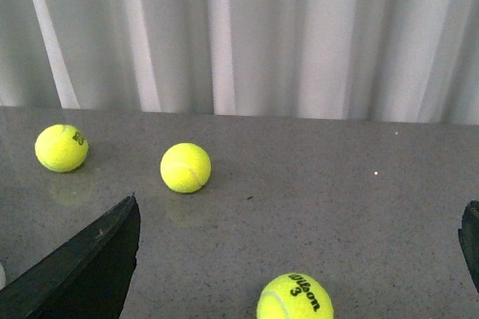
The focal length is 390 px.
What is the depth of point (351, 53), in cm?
65.1
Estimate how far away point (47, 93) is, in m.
0.74
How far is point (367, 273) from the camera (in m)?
0.42
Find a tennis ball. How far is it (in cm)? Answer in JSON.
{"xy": [295, 309], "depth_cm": 31.5}
